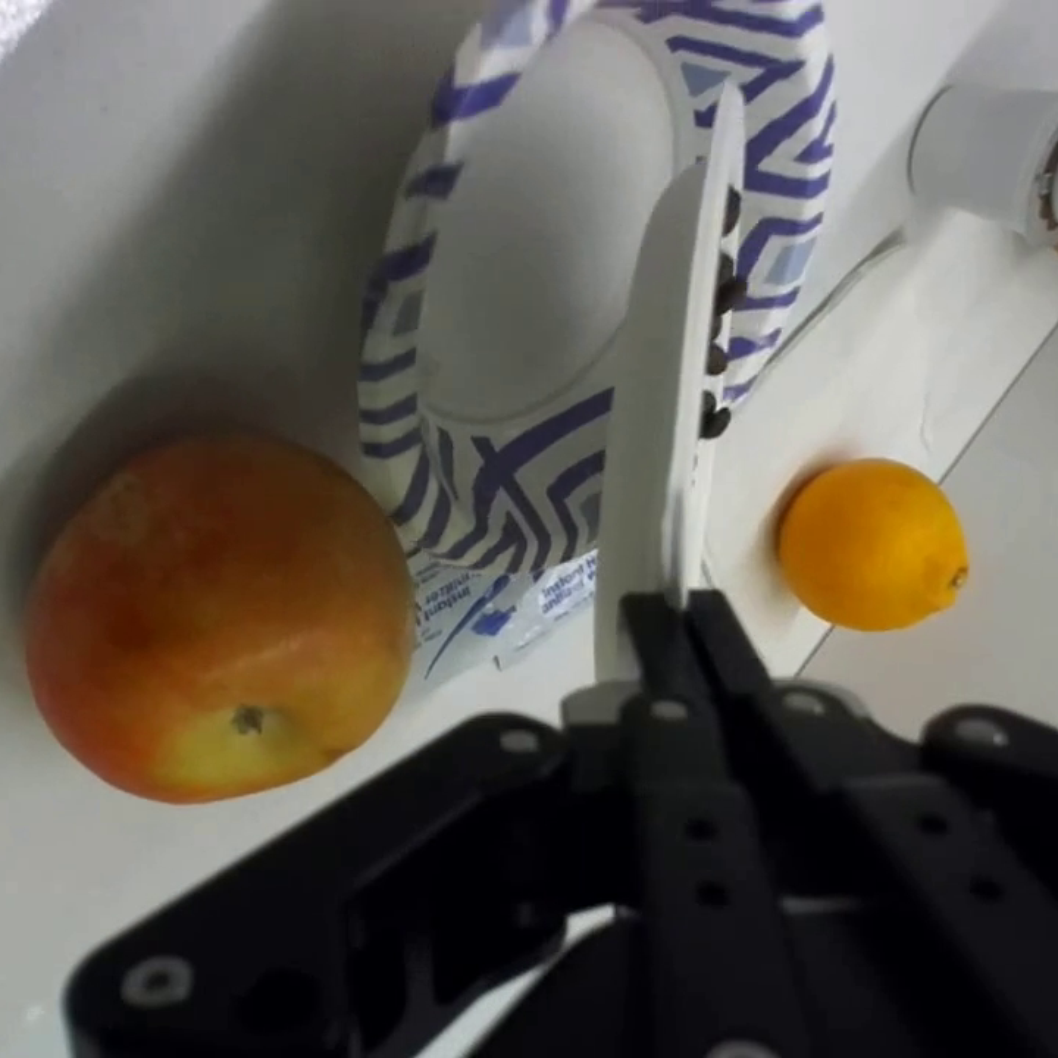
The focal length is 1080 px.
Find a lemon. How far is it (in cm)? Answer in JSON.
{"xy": [872, 545], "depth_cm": 38.9}
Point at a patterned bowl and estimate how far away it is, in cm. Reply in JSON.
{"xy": [401, 337], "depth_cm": 22.9}
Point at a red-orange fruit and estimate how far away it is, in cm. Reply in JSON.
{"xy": [219, 617], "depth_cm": 20.0}
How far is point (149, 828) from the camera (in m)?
0.29
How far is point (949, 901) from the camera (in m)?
0.09
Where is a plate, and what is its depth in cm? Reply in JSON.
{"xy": [645, 443], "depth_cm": 16.6}
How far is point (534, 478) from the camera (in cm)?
26.9
